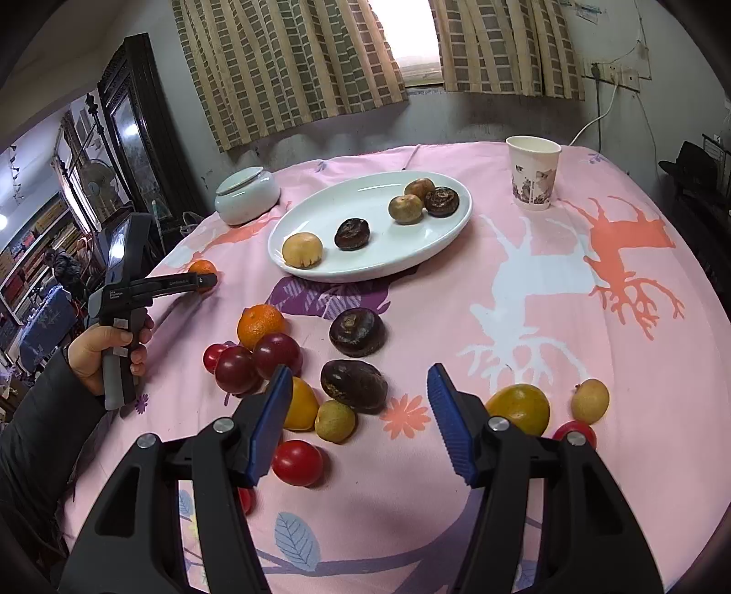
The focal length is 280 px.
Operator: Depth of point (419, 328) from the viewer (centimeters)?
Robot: 22
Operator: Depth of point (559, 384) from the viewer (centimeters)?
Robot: 15
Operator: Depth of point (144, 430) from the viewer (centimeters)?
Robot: 20
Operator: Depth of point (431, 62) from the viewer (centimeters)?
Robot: 71
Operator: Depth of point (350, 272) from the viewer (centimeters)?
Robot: 24
